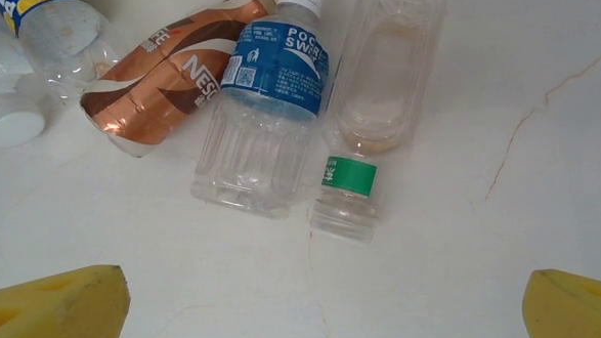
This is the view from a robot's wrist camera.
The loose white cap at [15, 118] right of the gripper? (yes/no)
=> no
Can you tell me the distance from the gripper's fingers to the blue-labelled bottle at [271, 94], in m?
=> approx. 0.162 m
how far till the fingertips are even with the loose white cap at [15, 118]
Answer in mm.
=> approx. 196 mm
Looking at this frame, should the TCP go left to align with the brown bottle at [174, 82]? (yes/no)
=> yes
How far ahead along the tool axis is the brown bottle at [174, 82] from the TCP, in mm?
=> approx. 175 mm
